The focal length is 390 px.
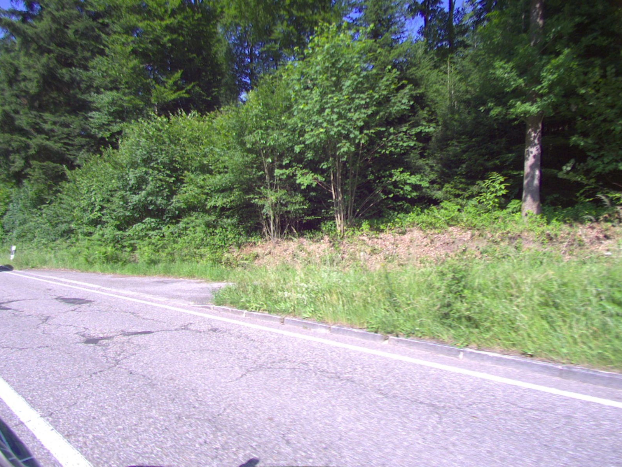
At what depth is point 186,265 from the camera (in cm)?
1429

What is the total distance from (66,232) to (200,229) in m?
12.3

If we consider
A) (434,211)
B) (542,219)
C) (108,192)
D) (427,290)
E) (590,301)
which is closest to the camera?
(590,301)

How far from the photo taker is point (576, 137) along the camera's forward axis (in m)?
11.5

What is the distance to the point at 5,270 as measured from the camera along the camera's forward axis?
1889cm

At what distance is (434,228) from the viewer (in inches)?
528

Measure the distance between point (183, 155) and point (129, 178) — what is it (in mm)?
2723

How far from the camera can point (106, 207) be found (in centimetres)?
1870

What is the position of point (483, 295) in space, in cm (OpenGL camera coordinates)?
(213, -74, -485)

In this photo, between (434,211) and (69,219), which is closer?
(434,211)

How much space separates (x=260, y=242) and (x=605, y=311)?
13.1 metres

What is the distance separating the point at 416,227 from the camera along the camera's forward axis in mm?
14157

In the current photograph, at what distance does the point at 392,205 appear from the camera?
53.5 ft

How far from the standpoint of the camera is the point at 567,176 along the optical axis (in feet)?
42.9

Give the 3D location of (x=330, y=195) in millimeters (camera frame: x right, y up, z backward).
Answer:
(818, 1599, -16681)

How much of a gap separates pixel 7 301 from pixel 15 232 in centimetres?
2794

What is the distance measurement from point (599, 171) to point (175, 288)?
1432cm

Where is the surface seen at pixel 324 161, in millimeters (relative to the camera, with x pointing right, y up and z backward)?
(526, 2734, -15100)

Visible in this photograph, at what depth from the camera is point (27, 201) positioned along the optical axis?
3263cm

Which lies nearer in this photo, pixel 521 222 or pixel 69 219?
pixel 521 222

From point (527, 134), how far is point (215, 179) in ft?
41.3

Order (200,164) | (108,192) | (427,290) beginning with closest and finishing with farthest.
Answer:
1. (427,290)
2. (200,164)
3. (108,192)

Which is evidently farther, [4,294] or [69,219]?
[69,219]
